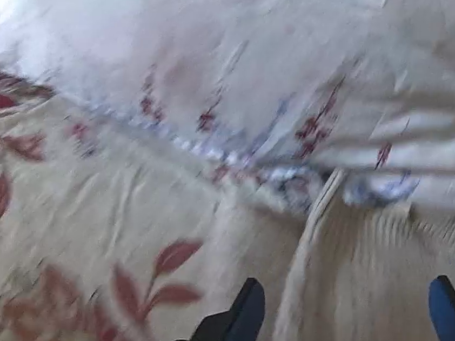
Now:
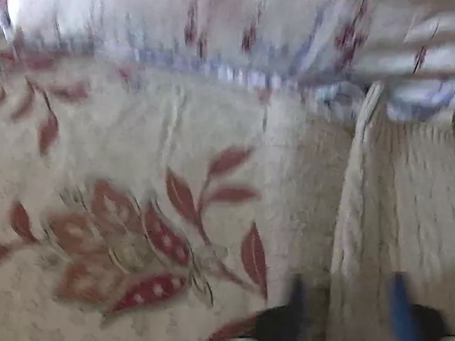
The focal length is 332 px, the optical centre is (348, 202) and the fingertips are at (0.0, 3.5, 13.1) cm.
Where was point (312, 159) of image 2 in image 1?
[258, 263]
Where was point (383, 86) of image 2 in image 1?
[343, 175]
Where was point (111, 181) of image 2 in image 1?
[61, 267]
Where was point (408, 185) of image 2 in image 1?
[350, 286]
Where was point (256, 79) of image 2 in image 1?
[212, 152]
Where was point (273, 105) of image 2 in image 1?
[226, 192]
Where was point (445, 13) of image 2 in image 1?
[417, 110]
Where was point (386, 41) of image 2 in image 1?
[350, 135]
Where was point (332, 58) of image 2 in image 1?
[292, 148]
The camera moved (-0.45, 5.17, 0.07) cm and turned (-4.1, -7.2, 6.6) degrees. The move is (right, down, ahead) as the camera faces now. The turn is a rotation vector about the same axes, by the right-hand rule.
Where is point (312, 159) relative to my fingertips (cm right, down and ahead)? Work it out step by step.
Same point in image 1: (258, 263)
Lens distortion: small
Without the rotation = (258, 263) rotated by (4.1, 7.2, -6.6) degrees = (308, 245)
Parallax in y = 245 - 159 = 86 px
Pixels from centre = 245 - 202 = 43 px
Depth = (focal length * move down - pixels from centre * move ahead) / parallax = (332 * 5.17 - 43 * 0.07) / 86 = (1716.44 - 3.01) / 86 = 1713.43 / 86 = 19.9 cm
Right of the camera = (x - centre x) * depth / focal length = (312 - 348) * 19.9 / 332 = -2.2 cm
Down from the camera = (y - centre y) * depth / focal length = (159 - 202) * 19.9 / 332 = -2.6 cm
From the fingertips = (right, down, depth) - fingertips = (-2.2, -2.6, 19.9) - (0.0, 3.5, 13.1) = (-2.2, -6.1, 6.8) cm
Would the fingertips close on that exact spot? no
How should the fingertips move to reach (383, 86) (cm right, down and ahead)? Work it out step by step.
Same point in image 1: (343, 175)
Lens distortion: too large to triangulate
Estimated depth: about 25.6 cm
Right of the camera: about 2.8 cm
Down from the camera: about -9.4 cm
From the fingertips = (right, down, depth) - fingertips = (2.8, -9.4, 25.6) - (0.0, 3.5, 13.1) = (2.8, -12.9, 12.5) cm
Would the fingertips close on that exact spot? no
